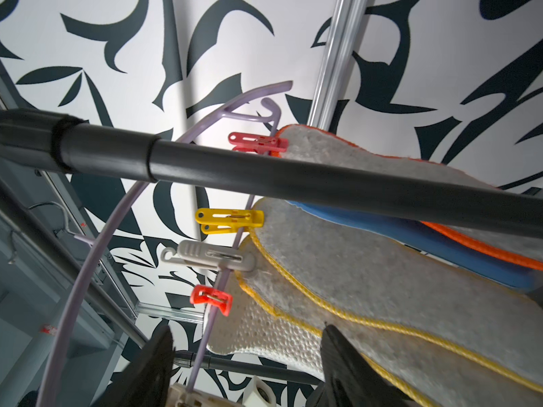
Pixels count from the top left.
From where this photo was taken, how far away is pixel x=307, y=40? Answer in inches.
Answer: 12.6 in
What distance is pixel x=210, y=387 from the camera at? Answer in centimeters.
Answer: 79.5 cm
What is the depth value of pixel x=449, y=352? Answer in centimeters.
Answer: 16.8 cm
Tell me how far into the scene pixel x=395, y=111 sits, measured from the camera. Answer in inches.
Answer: 15.0 in
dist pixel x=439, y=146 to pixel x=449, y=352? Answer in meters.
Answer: 0.349 m
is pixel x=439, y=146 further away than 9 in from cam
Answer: Yes
